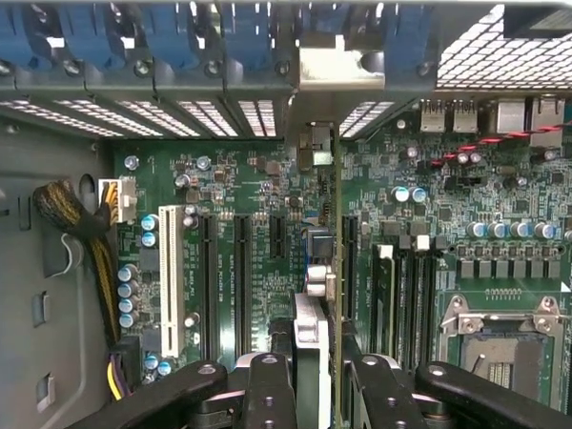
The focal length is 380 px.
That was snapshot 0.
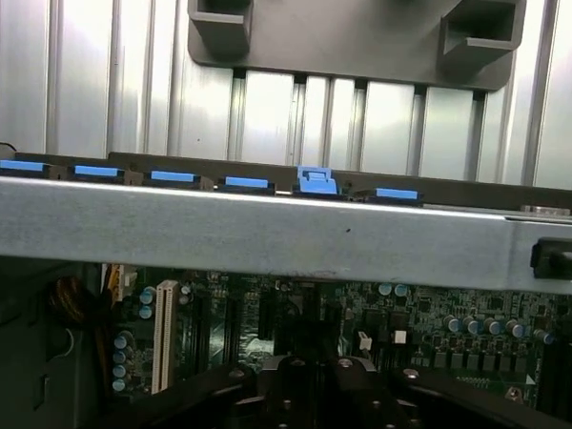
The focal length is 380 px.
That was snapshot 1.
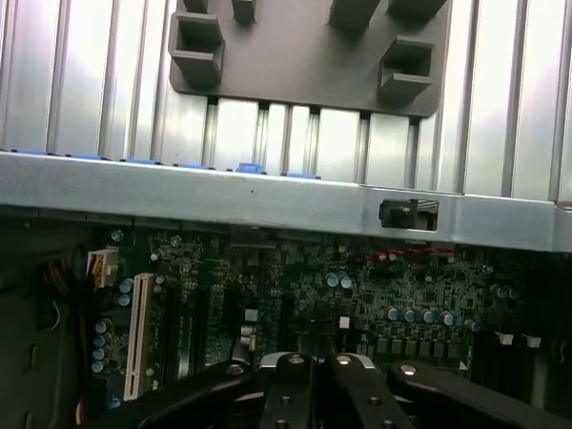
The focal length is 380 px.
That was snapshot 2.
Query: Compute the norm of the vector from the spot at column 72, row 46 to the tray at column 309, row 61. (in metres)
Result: around 0.184m
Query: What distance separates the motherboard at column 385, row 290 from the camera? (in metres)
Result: around 0.273m
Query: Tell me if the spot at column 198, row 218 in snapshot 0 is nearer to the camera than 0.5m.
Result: yes
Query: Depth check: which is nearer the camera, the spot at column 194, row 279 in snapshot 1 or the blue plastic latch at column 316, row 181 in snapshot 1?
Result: the blue plastic latch at column 316, row 181 in snapshot 1
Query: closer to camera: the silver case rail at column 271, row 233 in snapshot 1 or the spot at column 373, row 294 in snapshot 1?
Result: the silver case rail at column 271, row 233 in snapshot 1
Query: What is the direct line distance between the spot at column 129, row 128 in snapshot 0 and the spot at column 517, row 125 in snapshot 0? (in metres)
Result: around 0.193m
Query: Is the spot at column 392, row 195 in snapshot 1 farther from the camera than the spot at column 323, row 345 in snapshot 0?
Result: no
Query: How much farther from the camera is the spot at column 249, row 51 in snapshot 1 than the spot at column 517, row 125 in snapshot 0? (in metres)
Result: 0.051m
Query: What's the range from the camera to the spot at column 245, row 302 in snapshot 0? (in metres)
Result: around 0.223m
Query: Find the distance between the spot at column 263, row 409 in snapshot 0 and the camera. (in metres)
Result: around 0.081m
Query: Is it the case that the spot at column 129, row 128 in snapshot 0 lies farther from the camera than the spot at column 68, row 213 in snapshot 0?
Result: yes
